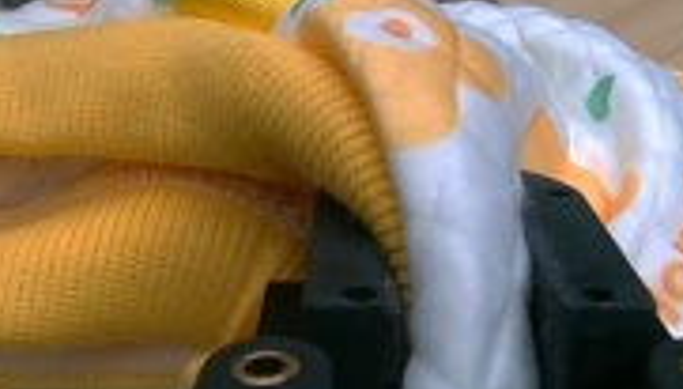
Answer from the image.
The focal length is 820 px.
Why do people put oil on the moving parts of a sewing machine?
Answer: Oil reduces friction and wear so the parts move smoothly.
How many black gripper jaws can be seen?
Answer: Two
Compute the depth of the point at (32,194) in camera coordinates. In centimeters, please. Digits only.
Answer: 11.7
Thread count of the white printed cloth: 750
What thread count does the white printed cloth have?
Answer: 750
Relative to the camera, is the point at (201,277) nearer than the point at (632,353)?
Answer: No.
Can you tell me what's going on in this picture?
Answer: A black gripper is reaching into a pile of soft fabric, with yellow ribbed knit on the left and white quilted cloth with orange and green prints on the right.
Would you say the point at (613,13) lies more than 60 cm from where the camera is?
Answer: No.
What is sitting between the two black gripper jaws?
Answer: A fold of the white quilted cloth with an orange print is between the jaws, next to some yellow ribbed fabric.
